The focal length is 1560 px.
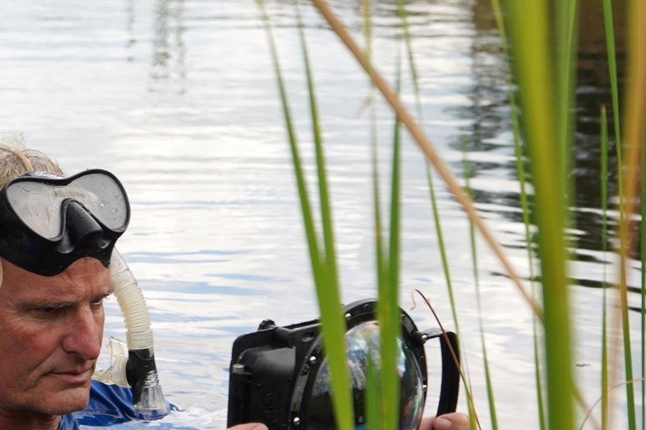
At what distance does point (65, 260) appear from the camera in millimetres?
3234

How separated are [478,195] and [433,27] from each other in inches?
140

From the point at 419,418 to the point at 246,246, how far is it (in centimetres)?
268

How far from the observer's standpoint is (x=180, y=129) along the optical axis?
6765mm

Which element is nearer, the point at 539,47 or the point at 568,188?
the point at 539,47

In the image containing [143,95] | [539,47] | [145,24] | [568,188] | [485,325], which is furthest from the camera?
[145,24]

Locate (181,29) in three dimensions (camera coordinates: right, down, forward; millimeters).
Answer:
(-834, -1100, 9203)

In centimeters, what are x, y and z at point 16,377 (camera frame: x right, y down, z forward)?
(-65, 35, 328)

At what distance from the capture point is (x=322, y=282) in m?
1.02

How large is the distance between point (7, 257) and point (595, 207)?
295 centimetres

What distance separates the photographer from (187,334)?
15.5 feet

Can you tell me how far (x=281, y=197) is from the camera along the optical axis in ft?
19.7

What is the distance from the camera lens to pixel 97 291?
3329 millimetres

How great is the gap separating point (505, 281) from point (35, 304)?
244 cm

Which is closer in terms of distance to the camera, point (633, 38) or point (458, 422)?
point (633, 38)

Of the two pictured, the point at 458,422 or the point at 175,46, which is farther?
the point at 175,46

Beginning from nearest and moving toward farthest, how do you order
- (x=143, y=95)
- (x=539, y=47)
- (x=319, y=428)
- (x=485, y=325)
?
(x=539, y=47) → (x=319, y=428) → (x=485, y=325) → (x=143, y=95)

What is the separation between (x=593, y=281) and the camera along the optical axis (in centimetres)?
497

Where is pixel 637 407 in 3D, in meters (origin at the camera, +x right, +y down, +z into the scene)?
(0.83, 0.51, 4.31)

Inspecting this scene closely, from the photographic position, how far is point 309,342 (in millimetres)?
2427

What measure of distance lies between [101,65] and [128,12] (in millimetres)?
1870

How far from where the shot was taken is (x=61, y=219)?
3.25 meters

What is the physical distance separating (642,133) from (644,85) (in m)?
0.04
